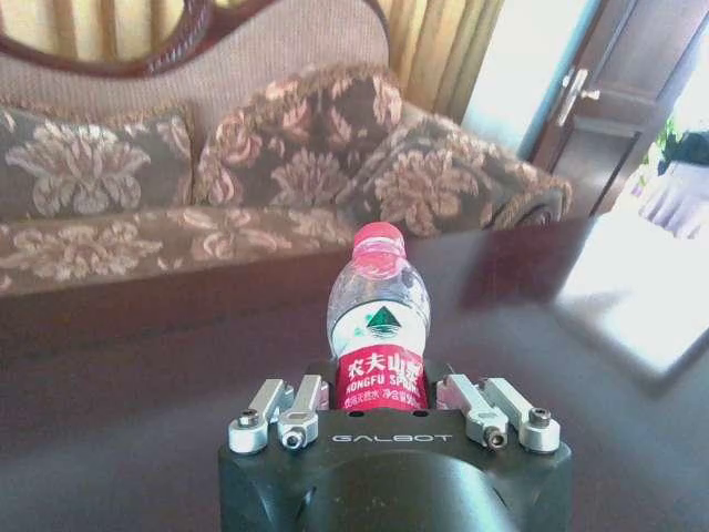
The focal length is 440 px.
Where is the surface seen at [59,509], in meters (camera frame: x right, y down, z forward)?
(-0.160, 0.128, 0.233)

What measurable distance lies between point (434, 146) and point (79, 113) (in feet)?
3.25

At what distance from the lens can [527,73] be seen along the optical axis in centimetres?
206.5

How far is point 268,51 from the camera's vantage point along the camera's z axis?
143.8cm

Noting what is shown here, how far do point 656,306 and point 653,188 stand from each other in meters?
3.45

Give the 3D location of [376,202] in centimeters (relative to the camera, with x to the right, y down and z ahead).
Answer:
(5.8, -20.8, 130.9)

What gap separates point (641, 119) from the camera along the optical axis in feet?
7.19

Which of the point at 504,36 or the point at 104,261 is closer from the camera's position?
the point at 104,261

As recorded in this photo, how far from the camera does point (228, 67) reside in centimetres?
140.6

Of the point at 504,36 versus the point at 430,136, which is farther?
the point at 504,36

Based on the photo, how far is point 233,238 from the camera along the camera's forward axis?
47.87 inches

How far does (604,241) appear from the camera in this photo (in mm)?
758

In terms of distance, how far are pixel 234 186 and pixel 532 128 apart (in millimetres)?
1495

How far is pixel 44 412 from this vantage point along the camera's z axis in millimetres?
273

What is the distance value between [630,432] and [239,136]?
3.998 ft

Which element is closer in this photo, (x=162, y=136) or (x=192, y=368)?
(x=192, y=368)

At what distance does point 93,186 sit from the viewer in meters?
1.13
